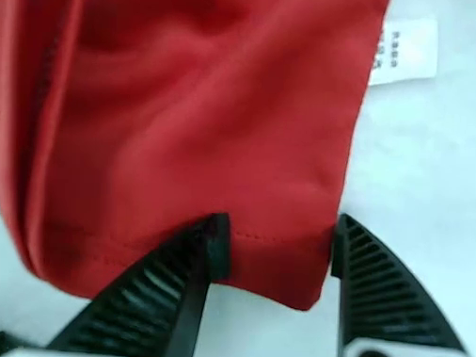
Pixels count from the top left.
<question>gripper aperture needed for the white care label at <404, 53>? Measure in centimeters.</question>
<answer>1.4 centimeters</answer>
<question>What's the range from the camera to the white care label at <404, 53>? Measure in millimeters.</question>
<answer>104 millimeters</answer>
